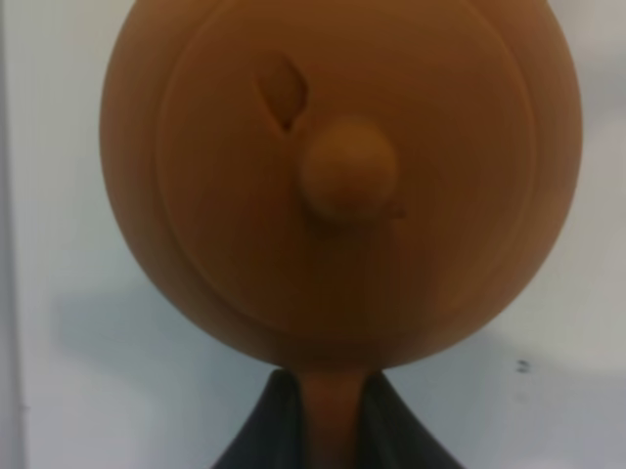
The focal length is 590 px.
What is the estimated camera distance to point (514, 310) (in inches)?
6.40

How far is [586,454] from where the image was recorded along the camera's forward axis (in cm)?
15.9

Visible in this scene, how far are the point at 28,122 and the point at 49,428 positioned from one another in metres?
0.125

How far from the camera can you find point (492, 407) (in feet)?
0.551

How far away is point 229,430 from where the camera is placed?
20.9 centimetres

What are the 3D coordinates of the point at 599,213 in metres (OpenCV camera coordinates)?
(0.072, -0.005, 0.151)

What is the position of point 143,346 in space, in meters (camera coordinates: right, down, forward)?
(-0.063, 0.043, 0.222)

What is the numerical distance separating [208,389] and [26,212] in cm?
10.4

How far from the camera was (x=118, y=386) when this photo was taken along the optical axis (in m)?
0.229

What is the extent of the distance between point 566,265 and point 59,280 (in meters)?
0.185

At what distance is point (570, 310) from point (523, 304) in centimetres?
1.2

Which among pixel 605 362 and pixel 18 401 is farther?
pixel 18 401

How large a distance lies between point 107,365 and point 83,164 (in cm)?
7.8

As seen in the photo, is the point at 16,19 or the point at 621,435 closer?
the point at 621,435

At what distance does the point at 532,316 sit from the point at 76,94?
17.5cm

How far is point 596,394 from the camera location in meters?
0.157

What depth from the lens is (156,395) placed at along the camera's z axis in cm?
22.2

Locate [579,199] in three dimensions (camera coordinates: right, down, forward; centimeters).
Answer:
(6.8, -0.8, 15.2)

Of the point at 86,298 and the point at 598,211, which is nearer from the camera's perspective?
the point at 598,211

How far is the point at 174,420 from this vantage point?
21.9 centimetres

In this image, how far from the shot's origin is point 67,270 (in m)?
0.235
